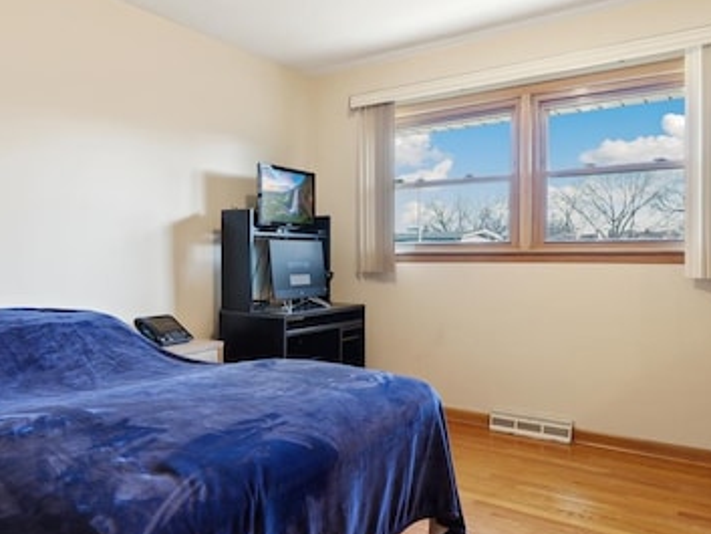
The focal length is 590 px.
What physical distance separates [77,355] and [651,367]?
9.96ft

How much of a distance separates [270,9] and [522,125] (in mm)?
1755

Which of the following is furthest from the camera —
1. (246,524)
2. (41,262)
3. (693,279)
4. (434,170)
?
(434,170)

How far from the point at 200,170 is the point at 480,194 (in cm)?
190

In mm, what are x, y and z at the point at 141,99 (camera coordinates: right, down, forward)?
(-1275, -995, 3362)

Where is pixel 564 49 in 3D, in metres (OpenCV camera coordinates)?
(1.23, -1.31, 3.70)

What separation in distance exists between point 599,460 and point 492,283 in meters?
1.18

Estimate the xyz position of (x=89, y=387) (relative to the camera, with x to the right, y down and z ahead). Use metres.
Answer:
(-1.04, 0.47, 2.21)

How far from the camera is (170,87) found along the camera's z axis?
3542mm

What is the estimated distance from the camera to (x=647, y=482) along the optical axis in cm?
314

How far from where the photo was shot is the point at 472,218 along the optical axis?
13.7ft

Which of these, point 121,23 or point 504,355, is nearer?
point 121,23

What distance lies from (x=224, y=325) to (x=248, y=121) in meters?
1.46

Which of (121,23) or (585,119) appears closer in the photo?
(121,23)

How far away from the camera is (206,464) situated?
1248mm

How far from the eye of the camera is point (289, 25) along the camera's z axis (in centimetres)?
365

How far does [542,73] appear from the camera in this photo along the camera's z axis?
3.74m

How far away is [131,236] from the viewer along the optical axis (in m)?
3.32

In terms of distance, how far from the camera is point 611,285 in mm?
3641

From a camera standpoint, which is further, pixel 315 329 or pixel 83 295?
pixel 315 329

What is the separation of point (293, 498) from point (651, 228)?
9.83 ft

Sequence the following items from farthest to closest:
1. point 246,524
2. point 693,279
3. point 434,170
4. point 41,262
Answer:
point 434,170, point 693,279, point 41,262, point 246,524

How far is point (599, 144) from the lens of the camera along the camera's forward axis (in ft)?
12.4
